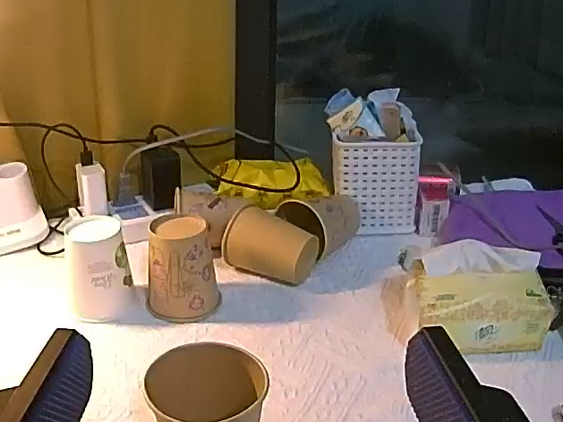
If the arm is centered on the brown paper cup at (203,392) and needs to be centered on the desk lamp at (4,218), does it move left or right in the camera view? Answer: Left
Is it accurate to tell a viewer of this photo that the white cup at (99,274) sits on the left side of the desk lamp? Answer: No
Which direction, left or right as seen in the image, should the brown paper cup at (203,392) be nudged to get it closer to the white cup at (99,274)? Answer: Left
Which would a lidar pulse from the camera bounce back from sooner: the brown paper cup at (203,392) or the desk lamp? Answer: The brown paper cup
